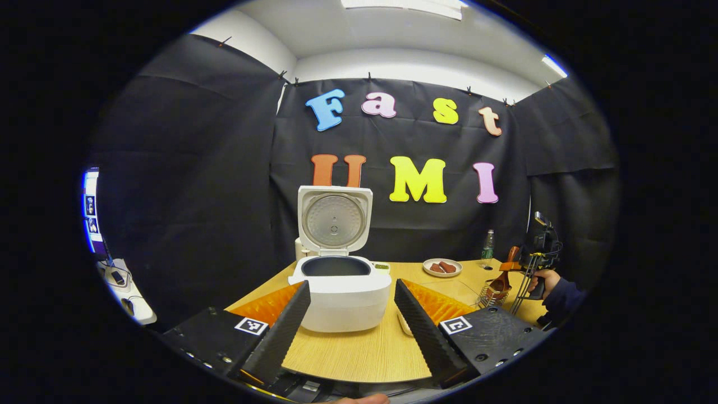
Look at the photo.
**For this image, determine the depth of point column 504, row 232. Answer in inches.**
30.3in from the camera.

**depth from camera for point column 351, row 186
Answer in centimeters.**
Somewhere near 93.3cm.

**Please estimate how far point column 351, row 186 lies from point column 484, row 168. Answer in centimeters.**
roughly 81.4cm

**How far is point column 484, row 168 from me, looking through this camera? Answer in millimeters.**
867mm from the camera.

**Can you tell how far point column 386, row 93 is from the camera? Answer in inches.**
Looks like 36.2in.

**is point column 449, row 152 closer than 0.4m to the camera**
No.

